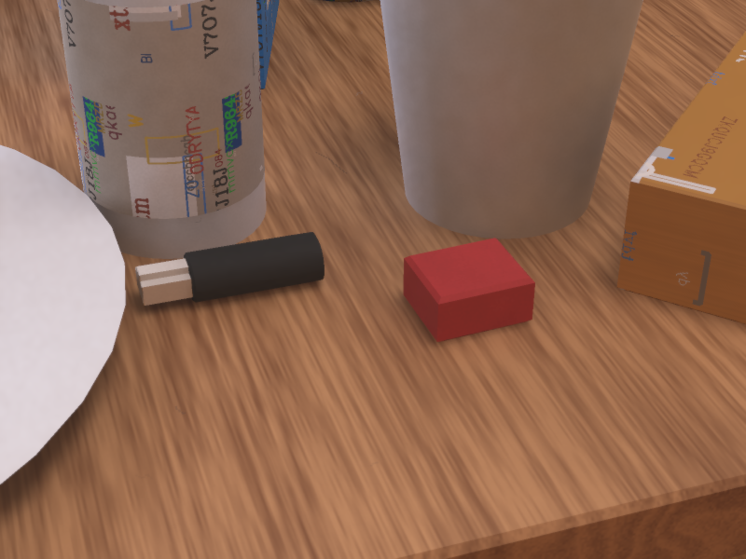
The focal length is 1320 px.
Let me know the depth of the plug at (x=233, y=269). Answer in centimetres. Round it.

About 39 centimetres from the camera.

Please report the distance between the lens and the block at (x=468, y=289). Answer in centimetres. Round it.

38 centimetres or so.

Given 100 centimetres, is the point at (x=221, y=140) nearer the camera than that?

Yes.

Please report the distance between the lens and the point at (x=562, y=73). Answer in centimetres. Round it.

The point at (x=562, y=73) sits about 39 centimetres away.

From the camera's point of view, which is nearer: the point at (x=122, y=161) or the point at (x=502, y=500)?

The point at (x=502, y=500), by the look of it.

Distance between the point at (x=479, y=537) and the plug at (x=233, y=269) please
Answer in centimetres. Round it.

Roughly 12 centimetres.

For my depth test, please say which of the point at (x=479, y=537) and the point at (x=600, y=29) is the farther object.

The point at (x=600, y=29) lies farther out.

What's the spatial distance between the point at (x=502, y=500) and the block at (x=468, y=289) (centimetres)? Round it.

Just about 7 centimetres.

